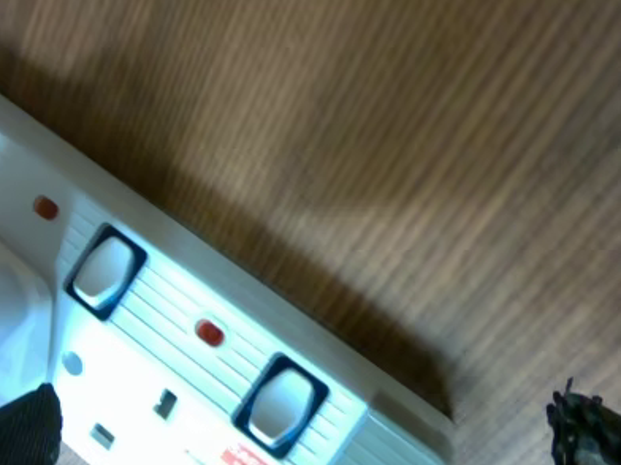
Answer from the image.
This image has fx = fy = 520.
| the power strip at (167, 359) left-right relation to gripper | left |
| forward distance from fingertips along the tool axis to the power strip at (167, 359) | 1.1 inches |
